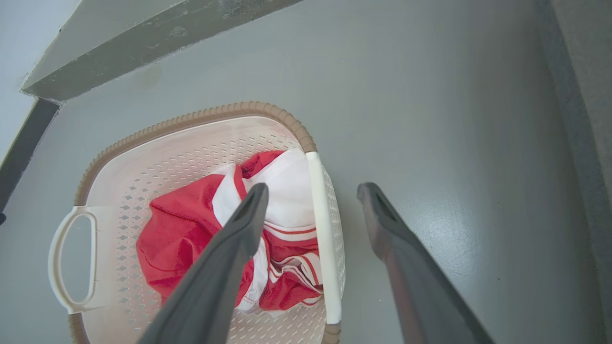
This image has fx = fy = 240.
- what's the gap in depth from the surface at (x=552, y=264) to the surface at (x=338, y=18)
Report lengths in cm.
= 13
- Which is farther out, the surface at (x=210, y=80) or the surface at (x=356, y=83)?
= surface at (x=210, y=80)
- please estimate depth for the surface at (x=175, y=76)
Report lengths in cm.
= 44
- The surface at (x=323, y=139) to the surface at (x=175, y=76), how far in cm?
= 33
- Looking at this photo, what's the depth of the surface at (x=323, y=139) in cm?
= 32
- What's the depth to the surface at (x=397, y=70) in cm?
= 30
